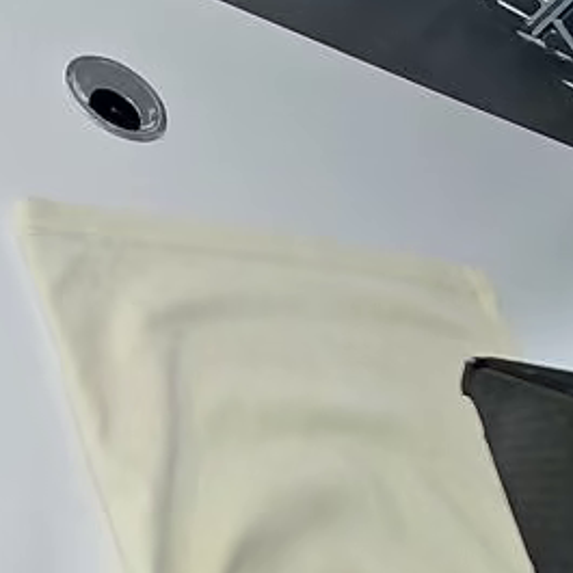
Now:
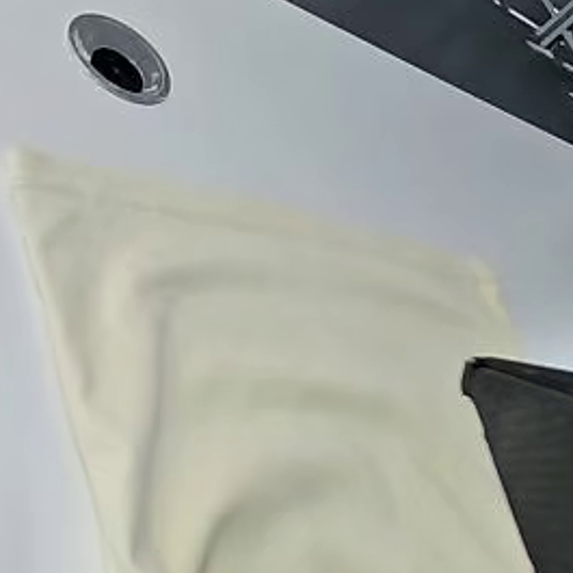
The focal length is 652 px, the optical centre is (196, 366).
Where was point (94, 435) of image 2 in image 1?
[112, 475]
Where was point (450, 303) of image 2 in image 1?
[451, 316]
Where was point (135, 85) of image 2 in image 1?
[132, 123]
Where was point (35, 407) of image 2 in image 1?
[55, 451]
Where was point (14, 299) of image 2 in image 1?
[29, 346]
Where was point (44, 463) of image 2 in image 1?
[66, 506]
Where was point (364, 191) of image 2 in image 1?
[361, 210]
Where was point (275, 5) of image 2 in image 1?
[265, 30]
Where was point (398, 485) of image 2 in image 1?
[408, 502]
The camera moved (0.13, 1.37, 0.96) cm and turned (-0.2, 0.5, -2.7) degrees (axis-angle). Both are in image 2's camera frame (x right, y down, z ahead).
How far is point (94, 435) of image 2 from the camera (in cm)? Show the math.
In image 1: (112, 475)
Lens distortion: small
Corrected for the turn = (112, 475) rotated by (0.2, -0.5, 2.7) degrees = (101, 469)
Shift in y = 469 - 435 = 34 px
Pixels from centre = 469 - 366 = 103 px
Depth = (focal length * move down - pixels from centre * move ahead) / shift = (652 * 1.37 - 103 * 0.96) / 34 = (893.24 - 98.88) / 34 = 794.36 / 34 = 23.4 cm
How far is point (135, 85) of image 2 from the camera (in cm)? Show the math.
In image 1: (132, 123)
Lens distortion: small
Corrected for the turn = (132, 123) rotated by (0.2, -0.5, 2.7) degrees = (138, 117)
Shift in y = 117 - 85 = 32 px
Pixels from centre = 117 - 366 = -249 px
Depth = (focal length * move down - pixels from centre * move ahead) / shift = (652 * 1.37 - (-249) * 0.96) / 32 = (893.24 - (-239.04)) / 32 = 1132.28 / 32 = 35.4 cm
